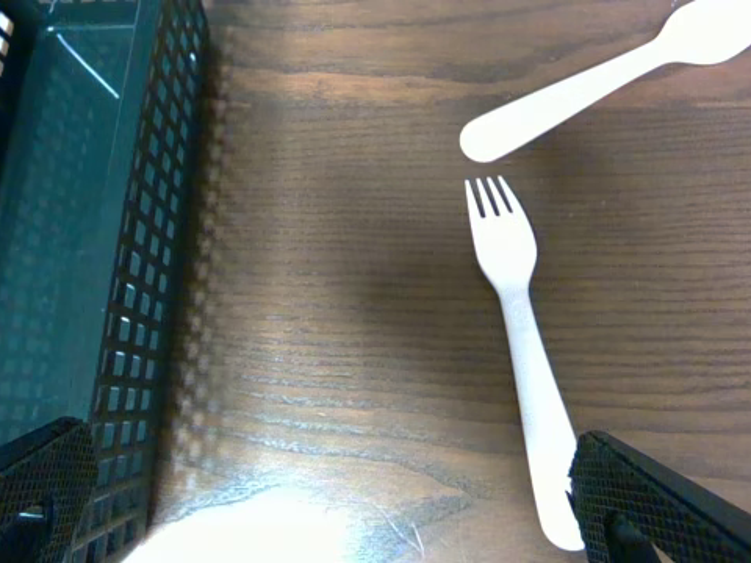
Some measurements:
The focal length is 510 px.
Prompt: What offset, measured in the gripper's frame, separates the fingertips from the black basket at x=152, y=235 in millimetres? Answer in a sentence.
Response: The end effector reaches the black basket at x=152, y=235 with its fingertips after moving 71 mm to the left, 3 mm up and 119 mm forward.

